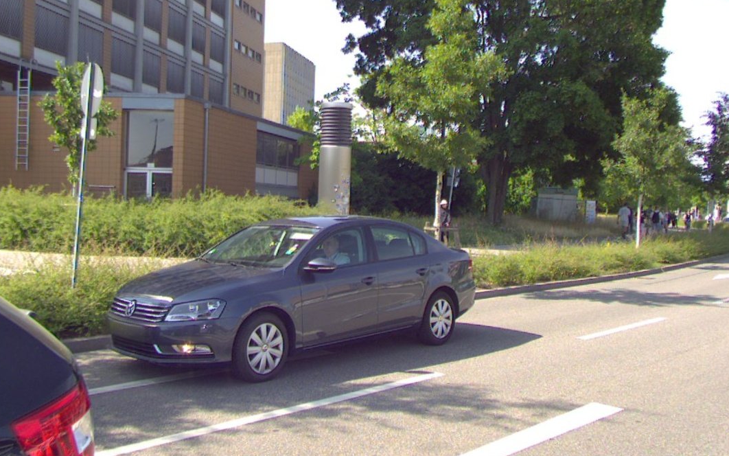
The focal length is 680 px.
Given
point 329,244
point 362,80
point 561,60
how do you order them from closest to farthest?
point 329,244 → point 561,60 → point 362,80

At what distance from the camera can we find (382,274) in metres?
7.23

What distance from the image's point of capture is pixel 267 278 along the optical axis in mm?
6146

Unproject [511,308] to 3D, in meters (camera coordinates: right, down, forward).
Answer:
(2.31, 1.24, 11.41)

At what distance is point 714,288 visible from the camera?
15.8 m

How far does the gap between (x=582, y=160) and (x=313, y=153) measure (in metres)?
19.0

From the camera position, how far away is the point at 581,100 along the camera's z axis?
96.7 feet

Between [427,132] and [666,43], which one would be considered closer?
[427,132]

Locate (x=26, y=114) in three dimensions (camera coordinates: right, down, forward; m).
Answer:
(-12.94, -4.19, 24.63)

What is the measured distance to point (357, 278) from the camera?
272 inches

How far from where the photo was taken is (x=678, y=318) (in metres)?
10.8

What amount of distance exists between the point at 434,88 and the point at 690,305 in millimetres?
5679

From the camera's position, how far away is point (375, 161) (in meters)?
40.5

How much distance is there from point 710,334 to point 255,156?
75.6ft

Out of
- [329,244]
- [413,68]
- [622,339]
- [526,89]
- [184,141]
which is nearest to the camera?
[329,244]

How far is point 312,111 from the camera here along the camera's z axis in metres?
24.8

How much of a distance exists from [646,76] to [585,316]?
24.9 metres

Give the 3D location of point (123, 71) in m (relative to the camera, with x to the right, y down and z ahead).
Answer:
(-14.99, -9.39, 40.70)

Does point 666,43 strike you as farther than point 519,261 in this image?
Yes

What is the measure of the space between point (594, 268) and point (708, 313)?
5835 millimetres

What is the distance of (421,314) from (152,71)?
40.8m

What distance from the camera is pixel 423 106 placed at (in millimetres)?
12836

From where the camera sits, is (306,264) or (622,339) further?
(622,339)
